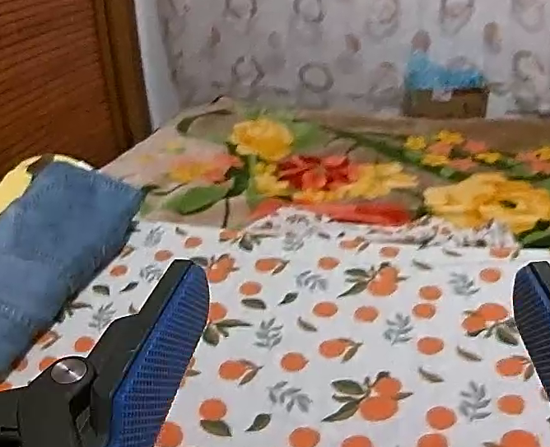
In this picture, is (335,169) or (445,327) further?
(335,169)

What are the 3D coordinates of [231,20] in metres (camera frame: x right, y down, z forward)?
(-0.213, -0.890, 2.169)

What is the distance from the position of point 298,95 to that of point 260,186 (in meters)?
1.132

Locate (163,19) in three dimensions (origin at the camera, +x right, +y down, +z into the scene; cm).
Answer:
(-55.9, -94.3, 227.9)

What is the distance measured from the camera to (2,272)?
0.465 m

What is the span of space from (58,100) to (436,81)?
4.551ft

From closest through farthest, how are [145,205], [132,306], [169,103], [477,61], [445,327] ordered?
[445,327] → [132,306] → [145,205] → [477,61] → [169,103]

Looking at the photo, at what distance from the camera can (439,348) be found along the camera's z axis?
382 mm

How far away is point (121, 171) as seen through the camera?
4.155ft

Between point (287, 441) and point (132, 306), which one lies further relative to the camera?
point (132, 306)

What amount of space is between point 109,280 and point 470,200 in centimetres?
82.0

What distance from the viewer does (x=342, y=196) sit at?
114.6 cm

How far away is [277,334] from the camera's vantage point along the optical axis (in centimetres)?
42.6

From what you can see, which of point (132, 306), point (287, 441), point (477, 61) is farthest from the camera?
point (477, 61)

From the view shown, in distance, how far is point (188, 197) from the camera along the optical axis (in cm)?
114.3

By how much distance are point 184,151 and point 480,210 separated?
2.556 ft

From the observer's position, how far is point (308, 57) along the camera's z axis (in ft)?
7.023

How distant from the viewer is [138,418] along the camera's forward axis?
0.290 ft

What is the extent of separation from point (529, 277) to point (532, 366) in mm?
290

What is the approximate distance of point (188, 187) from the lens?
3.856 ft

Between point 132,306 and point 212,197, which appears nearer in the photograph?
point 132,306

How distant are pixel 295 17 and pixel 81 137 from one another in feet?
3.809

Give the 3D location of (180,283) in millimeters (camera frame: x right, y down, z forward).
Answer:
(-22, 14, 117)
